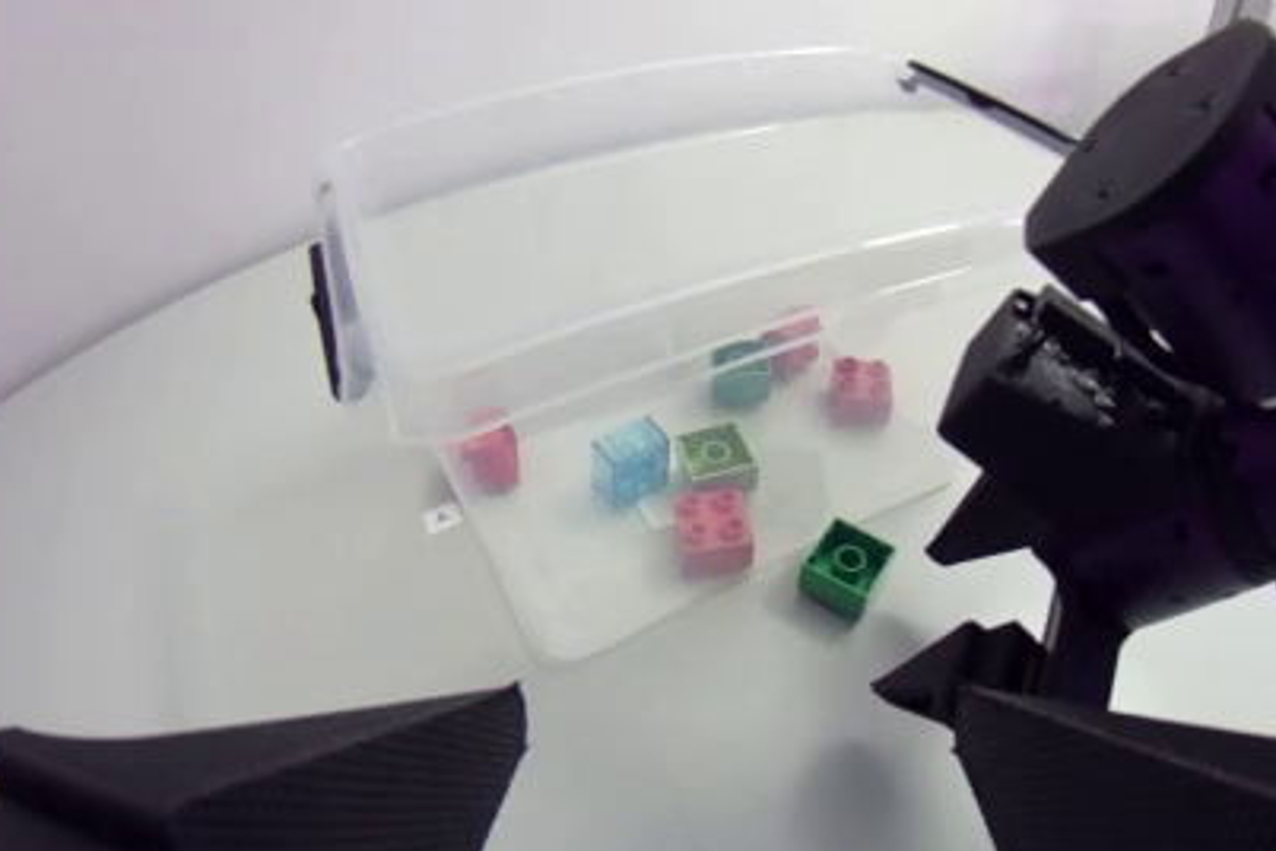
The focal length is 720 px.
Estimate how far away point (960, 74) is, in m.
0.761
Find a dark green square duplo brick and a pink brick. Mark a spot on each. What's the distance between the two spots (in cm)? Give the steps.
Dark green square duplo brick: pixel (842, 569), depth ≈ 30.5 cm
Pink brick: pixel (715, 535), depth ≈ 31.2 cm
Difference across the image ≈ 5.6 cm
Depth difference = 31.2 - 30.5 = 0.7 cm
Total distance = sqrt(difference across the image^2 + depth difference^2) = sqrt(5.6^2 + 0.7^2) = 5.6 cm
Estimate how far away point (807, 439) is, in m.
0.380
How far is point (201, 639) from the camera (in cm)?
28.1
